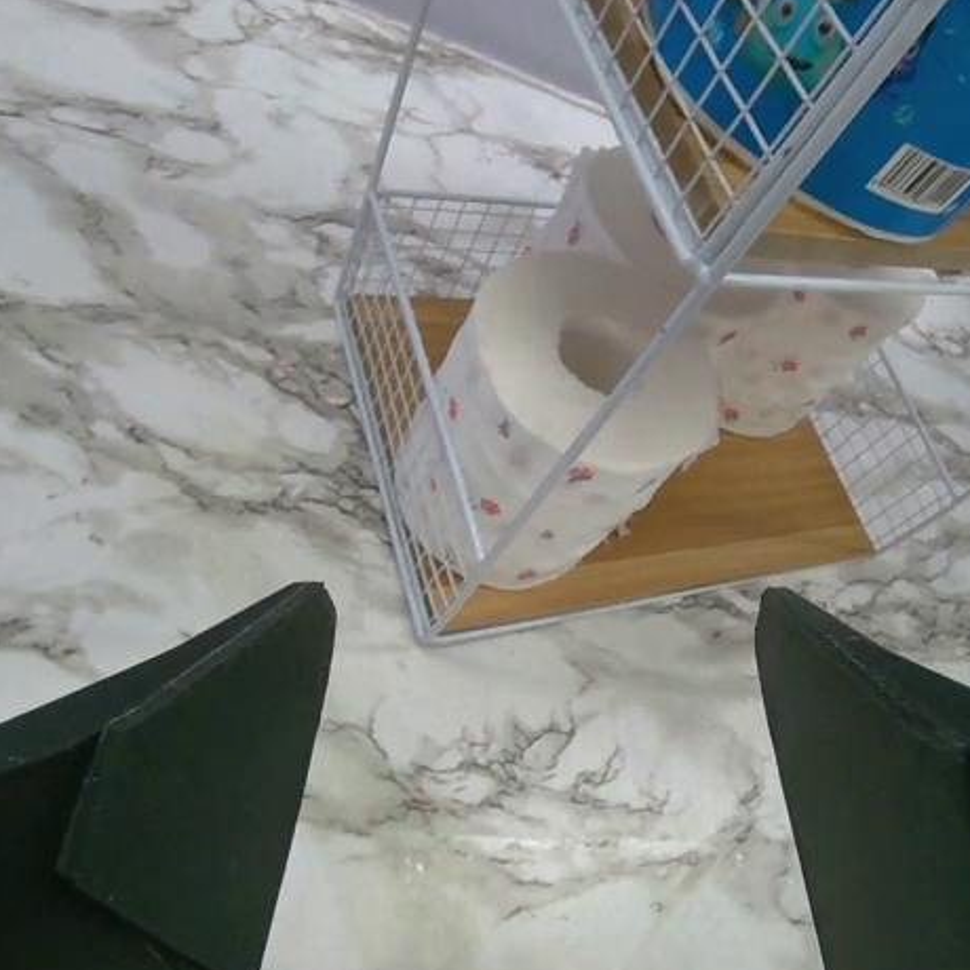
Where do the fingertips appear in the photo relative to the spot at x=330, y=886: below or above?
above
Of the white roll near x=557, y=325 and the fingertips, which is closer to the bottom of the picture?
the fingertips
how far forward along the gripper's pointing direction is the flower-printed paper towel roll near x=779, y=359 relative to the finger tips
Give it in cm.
27.3
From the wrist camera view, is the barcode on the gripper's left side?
no
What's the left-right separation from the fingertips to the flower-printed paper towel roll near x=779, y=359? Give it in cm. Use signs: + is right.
12.2
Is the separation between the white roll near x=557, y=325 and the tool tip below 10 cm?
no
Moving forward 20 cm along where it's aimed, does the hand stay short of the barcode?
no
